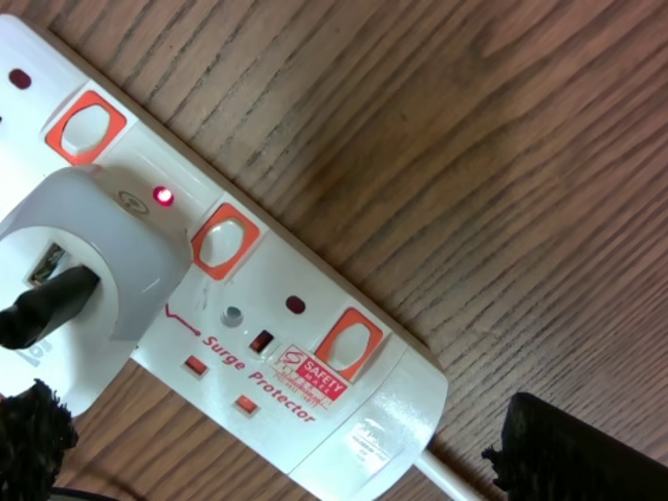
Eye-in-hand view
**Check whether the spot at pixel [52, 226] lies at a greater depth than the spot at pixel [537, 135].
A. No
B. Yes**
A

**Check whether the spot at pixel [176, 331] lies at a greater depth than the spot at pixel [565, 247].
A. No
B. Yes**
A

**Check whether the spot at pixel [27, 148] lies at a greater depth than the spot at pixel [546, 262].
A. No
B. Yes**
A

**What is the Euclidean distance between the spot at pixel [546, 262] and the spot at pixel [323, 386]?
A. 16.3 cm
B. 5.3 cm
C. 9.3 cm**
C

